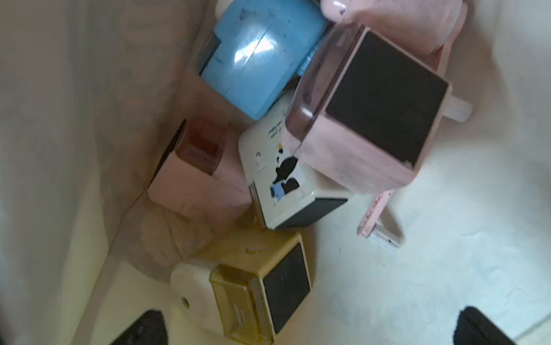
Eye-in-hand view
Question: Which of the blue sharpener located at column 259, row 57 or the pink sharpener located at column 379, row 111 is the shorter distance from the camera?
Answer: The pink sharpener

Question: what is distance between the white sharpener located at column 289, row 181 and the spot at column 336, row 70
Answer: Approx. 9.0 cm

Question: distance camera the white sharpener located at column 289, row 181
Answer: Approx. 21.1 cm

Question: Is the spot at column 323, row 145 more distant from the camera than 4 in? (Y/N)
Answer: Y

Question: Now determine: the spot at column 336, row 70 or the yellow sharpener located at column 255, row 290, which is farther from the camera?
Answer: The yellow sharpener located at column 255, row 290

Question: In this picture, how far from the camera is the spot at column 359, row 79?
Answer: Approx. 13.1 cm

